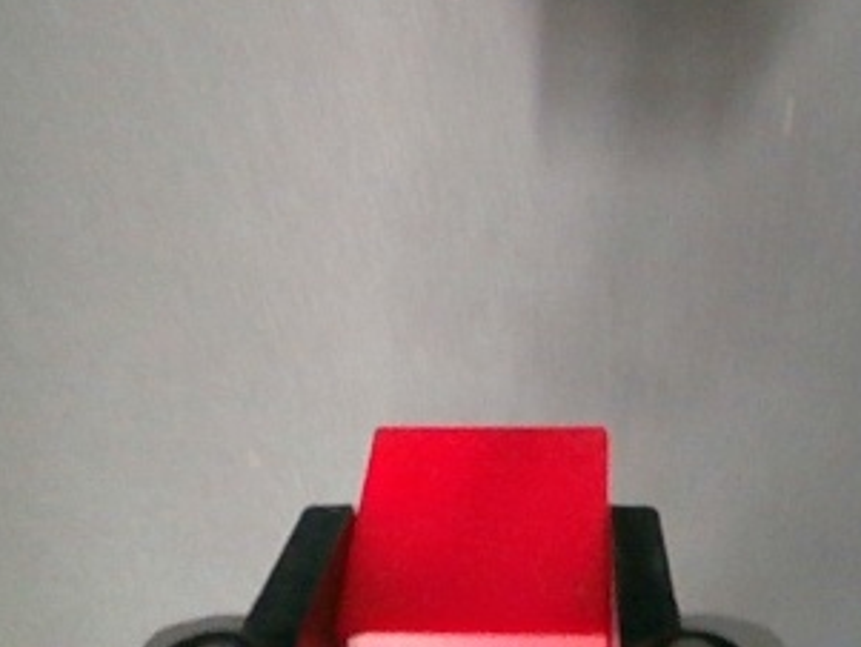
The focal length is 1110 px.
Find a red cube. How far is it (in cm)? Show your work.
Location: (479, 591)
Endpoints: (344, 601), (613, 601)
Apparent size = 613 - 344 = 269 px
Physical size ~ 3.4 cm
Depth = focal length * physical size / apparent size = 1110 * 3.4 / 269 = 14.0 cm
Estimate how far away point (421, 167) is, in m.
0.233
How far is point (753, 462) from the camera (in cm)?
27.8
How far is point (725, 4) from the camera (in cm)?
20.8
